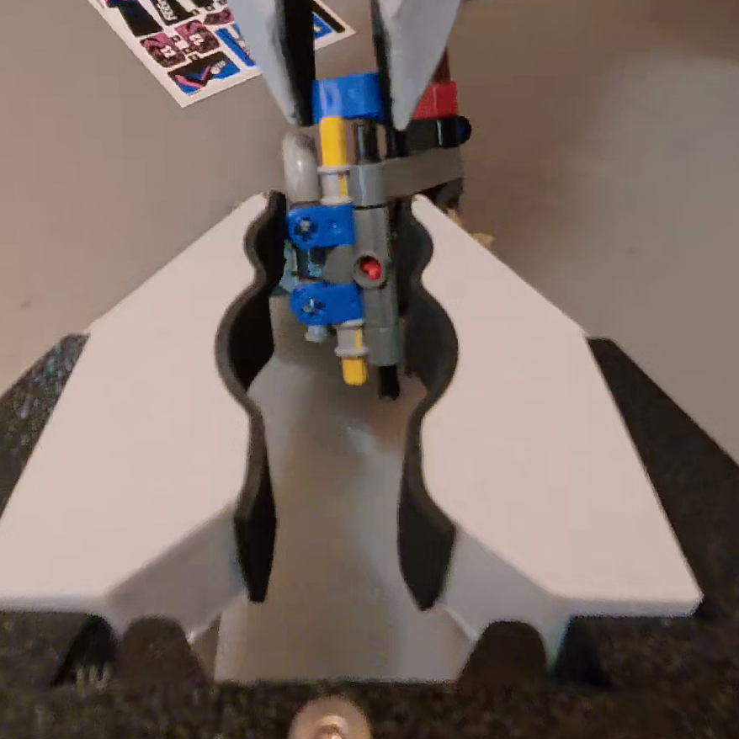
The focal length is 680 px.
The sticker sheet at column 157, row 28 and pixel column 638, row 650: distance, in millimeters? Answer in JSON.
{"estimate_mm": 259}

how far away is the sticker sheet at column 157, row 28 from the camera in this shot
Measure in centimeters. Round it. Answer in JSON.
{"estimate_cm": 24}

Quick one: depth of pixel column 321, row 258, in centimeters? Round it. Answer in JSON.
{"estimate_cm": 14}

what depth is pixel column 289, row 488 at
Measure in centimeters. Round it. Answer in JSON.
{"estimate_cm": 18}

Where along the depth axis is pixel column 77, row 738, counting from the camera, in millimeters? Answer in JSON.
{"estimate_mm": 53}

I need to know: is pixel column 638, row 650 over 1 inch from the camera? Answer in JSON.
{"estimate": true}

